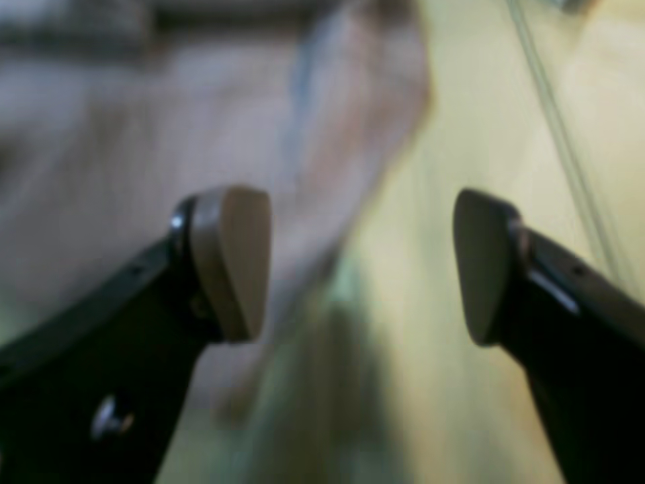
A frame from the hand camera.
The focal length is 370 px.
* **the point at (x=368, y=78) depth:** 22.7 cm
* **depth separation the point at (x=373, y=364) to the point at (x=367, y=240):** 2.9 cm
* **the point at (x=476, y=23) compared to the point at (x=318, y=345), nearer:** The point at (x=318, y=345)
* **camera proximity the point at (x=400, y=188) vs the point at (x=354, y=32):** The point at (x=400, y=188)
